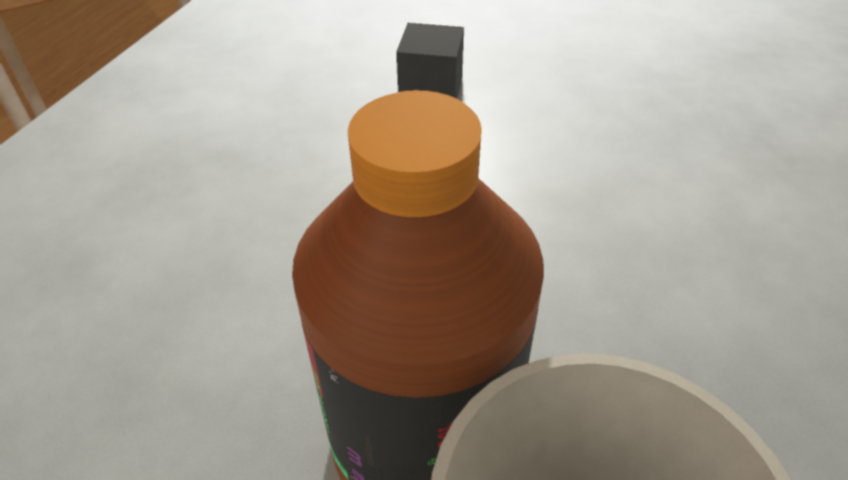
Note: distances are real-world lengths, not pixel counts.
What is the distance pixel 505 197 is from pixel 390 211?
0.662 ft

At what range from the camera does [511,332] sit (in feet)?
0.537

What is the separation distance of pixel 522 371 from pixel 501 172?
20.4cm

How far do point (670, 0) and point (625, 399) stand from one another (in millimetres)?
404

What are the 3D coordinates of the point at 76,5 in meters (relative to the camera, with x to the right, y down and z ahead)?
(-1.023, -0.690, 1.978)

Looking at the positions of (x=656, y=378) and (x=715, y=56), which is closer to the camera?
(x=656, y=378)

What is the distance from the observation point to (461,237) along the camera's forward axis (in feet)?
0.509

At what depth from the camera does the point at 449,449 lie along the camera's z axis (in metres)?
0.152

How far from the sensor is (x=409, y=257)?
0.153 meters

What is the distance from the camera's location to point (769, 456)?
0.491 ft

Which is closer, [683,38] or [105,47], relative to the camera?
[683,38]

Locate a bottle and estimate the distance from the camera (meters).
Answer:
[412,287], 0.154 meters

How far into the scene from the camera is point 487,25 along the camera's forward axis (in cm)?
46.7

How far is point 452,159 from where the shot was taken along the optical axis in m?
0.142

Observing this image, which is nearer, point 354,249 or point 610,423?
point 354,249

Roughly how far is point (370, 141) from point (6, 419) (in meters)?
0.208

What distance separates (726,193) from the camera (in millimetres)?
344

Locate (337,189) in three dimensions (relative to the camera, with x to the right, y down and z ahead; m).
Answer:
(-0.045, -0.026, 0.350)
